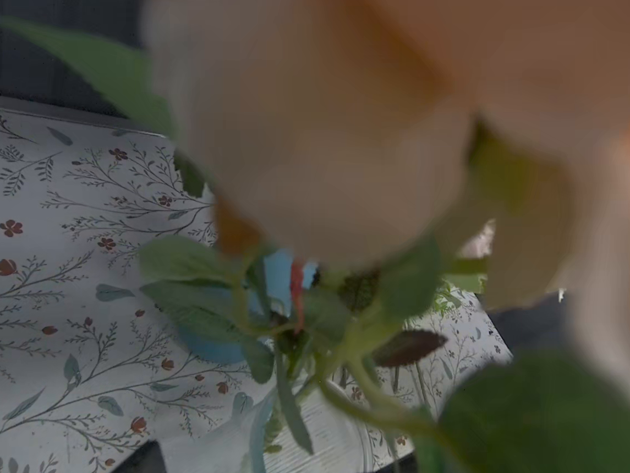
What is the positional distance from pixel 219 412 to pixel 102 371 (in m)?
0.107

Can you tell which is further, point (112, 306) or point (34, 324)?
point (112, 306)

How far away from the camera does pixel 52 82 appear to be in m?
0.474

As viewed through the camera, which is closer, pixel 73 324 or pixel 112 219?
pixel 73 324

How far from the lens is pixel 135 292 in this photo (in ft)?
1.267

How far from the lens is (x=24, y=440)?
281mm

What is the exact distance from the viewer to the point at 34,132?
1.416 feet

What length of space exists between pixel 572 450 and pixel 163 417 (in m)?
0.343

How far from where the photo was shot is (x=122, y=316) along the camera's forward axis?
1.199 ft

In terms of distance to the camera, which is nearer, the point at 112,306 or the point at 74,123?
the point at 112,306

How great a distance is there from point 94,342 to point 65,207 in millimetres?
142

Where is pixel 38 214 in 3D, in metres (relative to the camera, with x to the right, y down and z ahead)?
(-0.263, -0.019, 0.382)

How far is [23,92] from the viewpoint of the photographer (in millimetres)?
471

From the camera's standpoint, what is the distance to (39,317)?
0.332 meters

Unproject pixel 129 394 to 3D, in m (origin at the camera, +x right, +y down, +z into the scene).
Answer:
(-0.157, 0.127, 0.330)

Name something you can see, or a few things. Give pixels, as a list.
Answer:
- vase (261, 467)

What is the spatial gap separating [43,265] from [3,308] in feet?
0.153

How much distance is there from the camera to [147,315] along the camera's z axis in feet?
1.241
